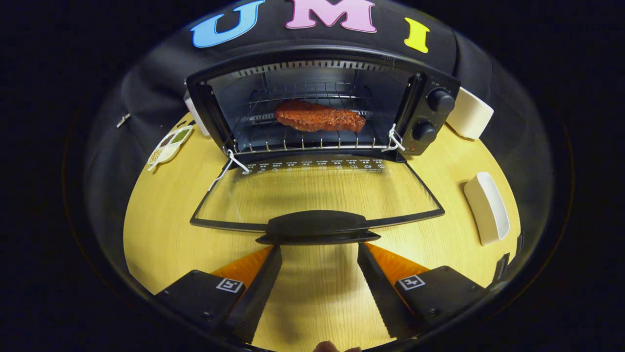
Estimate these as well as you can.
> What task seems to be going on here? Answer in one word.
Cooking
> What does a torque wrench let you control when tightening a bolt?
How much turning force is applied
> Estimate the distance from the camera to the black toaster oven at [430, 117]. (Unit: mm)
159 mm.
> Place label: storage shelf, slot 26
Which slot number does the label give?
Slot 26
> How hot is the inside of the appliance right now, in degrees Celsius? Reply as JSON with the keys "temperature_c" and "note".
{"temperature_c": null, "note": "The temperature can't be told from the photo."}
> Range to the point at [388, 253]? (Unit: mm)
113 mm.
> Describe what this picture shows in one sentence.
A wide-angle view past a gripper's two jaws shows an open black toaster oven with a reddish-brown piece of food inside, standing on a light wooden table with colourful letters behind it.
